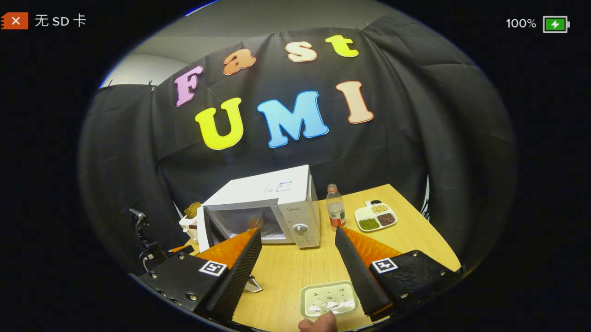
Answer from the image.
Which is further into the scene, pixel (293, 170) or pixel (334, 161)? -> pixel (334, 161)
How far does the camera sit from pixel (309, 251)? Answer in centimetres. Just the number. -> 43.4
How much farther than pixel (355, 258) is pixel (273, 116) from the camera? Answer in centimetres. Just the number. -> 59.0
Find the depth of pixel (338, 91). Answer in centimetres. Just the number. -> 61.8
Please report the distance between the lens and pixel (388, 189). Answer in centimetres. Just the number. -> 64.9
